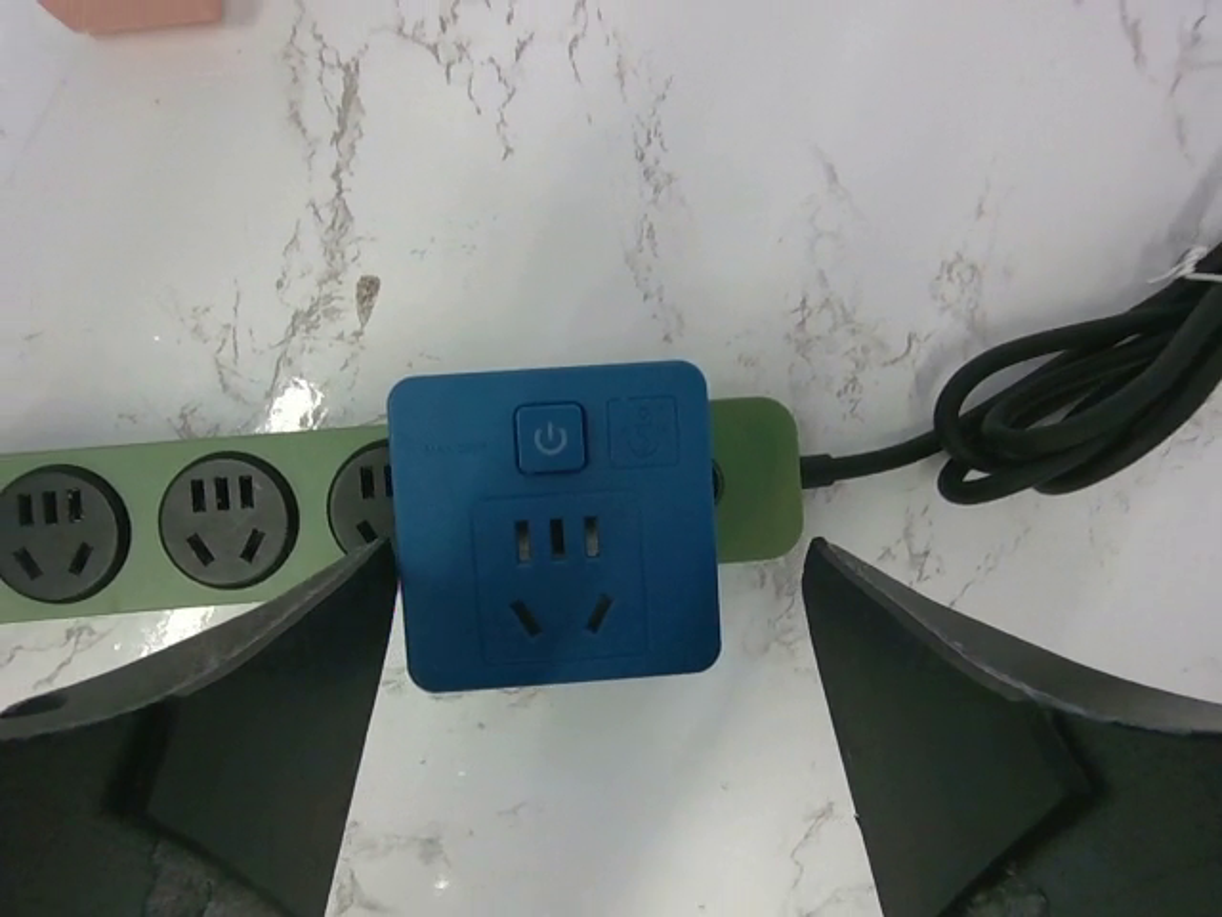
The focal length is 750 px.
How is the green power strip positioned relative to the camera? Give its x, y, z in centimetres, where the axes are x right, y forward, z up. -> (-11.1, 19.7, -1.6)
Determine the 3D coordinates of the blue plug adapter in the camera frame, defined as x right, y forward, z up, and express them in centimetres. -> (-1.0, 14.1, -1.2)
